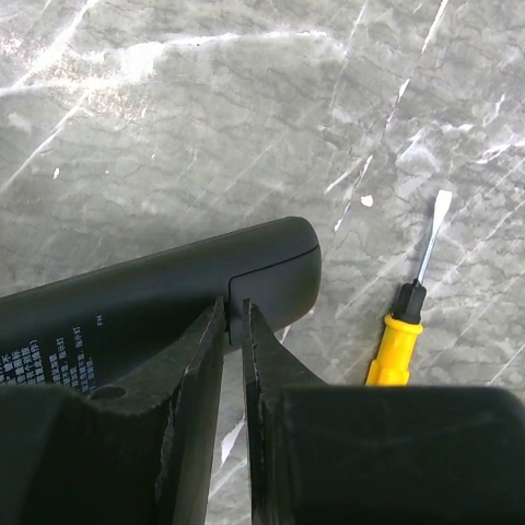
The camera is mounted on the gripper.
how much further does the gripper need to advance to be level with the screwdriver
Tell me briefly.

0.017 m along the approach axis.

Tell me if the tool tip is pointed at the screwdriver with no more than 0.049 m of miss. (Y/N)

N

